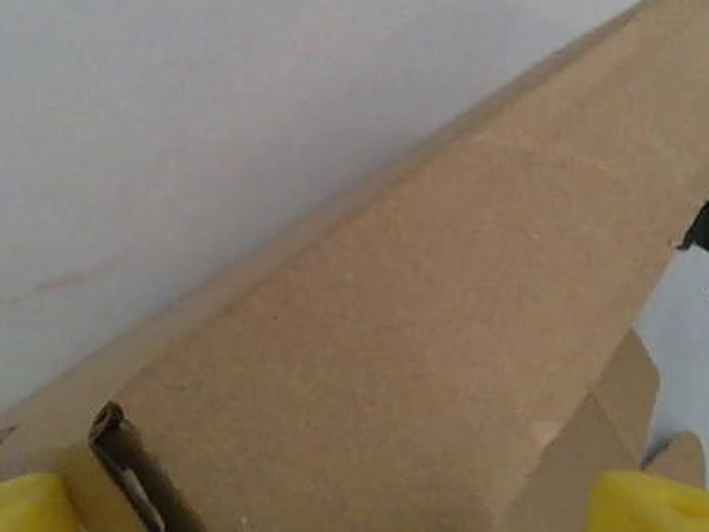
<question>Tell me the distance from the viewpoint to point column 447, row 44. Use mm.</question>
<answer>417 mm</answer>
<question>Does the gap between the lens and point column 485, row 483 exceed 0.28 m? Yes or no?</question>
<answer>no</answer>
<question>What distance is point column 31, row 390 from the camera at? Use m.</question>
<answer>0.23 m</answer>
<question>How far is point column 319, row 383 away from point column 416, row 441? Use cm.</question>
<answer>2 cm</answer>
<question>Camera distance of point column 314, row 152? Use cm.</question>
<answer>33 cm</answer>
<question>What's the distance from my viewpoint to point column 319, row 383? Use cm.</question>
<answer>10 cm</answer>
